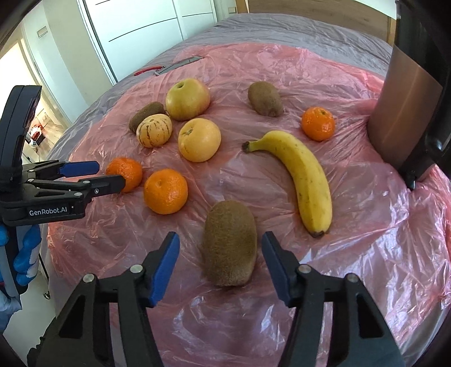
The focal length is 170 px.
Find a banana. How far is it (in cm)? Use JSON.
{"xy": [306, 171], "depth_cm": 14.2}
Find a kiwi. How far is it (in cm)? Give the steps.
Position in the image: (229, 242)
Edge pixels: (202, 242), (256, 244)
Apparent span = √((256 − 202)² + (244 − 242)²) = 54 px
True span ≈ 4.2 cm
Distance = focal length × true span ÷ apparent span = 170 × 4.2 ÷ 54 = 13.2 cm
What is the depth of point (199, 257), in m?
0.14
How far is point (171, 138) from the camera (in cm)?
23.0
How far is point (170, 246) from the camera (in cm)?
9.9
